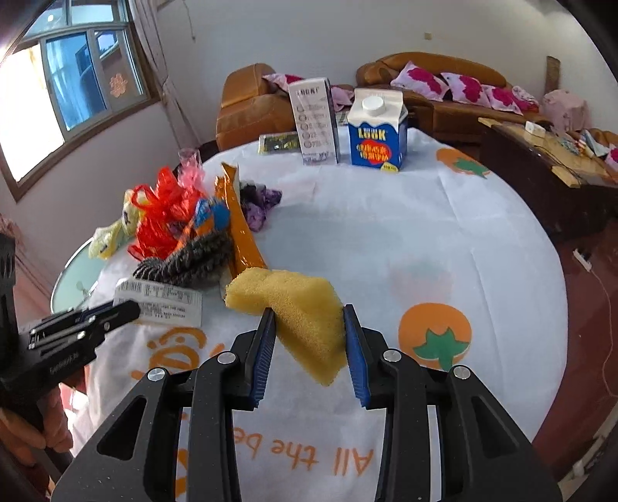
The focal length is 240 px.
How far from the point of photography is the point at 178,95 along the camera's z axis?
190.9 cm

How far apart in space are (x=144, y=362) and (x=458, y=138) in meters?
2.256

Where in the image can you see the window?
(77, 77)

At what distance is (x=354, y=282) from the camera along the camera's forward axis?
0.186 m

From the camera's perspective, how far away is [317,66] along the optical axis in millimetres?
1954

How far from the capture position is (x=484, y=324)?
0.433 ft

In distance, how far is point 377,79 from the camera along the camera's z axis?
1.755 m

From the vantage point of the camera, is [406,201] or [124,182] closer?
[406,201]

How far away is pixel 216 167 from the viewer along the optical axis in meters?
0.398

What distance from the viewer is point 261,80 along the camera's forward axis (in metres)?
1.168

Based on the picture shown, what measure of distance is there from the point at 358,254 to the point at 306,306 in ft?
0.355

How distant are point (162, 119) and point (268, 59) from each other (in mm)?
1248

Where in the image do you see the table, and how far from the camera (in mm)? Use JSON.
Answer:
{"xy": [386, 239], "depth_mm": 213}

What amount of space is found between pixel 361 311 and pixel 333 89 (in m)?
1.881

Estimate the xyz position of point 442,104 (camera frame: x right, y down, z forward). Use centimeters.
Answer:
(111.7, -122.1, 143.7)

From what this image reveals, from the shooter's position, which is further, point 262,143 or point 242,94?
point 242,94

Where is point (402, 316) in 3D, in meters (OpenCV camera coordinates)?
(0.069, 0.045, 0.156)

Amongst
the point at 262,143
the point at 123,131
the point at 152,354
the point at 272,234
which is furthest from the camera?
the point at 123,131

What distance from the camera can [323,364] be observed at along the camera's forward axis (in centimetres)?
10.3
